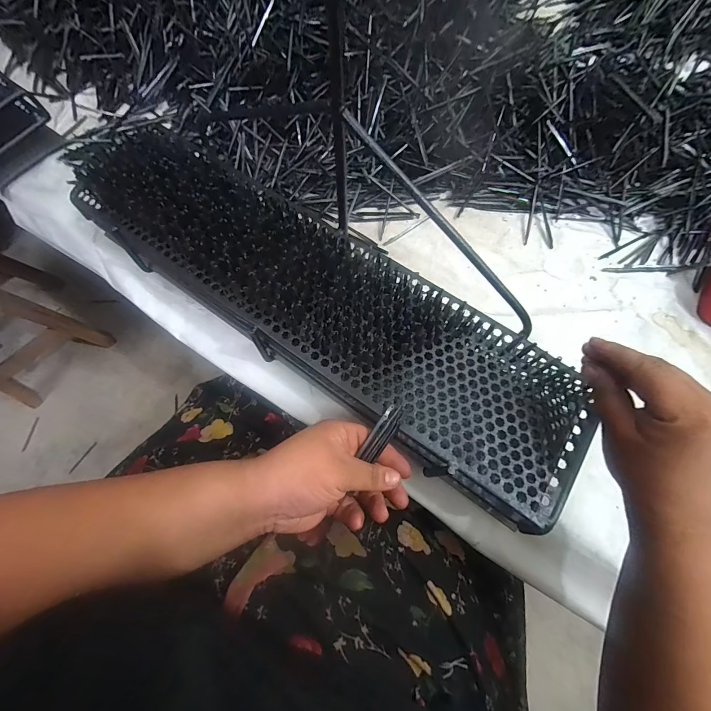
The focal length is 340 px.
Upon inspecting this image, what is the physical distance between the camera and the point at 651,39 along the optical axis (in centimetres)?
58.4

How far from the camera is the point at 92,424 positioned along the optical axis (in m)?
0.861

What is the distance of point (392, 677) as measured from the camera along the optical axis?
0.781ft

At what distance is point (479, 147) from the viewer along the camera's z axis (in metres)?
0.448

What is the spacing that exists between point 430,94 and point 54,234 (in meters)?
0.573

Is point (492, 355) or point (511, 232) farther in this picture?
point (511, 232)

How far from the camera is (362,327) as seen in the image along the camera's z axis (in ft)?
1.065

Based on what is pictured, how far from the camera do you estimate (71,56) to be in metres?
0.564

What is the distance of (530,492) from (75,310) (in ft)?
4.034

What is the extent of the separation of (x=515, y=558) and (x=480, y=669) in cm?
11.1

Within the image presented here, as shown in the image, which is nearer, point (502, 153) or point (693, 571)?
point (693, 571)

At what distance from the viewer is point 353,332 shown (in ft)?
1.059

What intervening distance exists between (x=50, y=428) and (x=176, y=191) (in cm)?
84.5

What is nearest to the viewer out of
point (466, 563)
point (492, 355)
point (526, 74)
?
point (492, 355)

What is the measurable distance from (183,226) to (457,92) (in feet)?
1.296

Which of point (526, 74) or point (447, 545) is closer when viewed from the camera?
point (447, 545)

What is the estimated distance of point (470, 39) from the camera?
441 millimetres

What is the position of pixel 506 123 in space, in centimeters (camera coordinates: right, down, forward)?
(20.1, -30.8, 44.7)

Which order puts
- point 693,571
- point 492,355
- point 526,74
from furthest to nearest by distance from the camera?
point 526,74
point 492,355
point 693,571

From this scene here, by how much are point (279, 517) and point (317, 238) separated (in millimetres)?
257

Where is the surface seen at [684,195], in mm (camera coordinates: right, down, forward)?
(432, -210, 442)

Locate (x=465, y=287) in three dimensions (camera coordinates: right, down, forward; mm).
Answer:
(142, -88, 436)

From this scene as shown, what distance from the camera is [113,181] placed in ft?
1.205
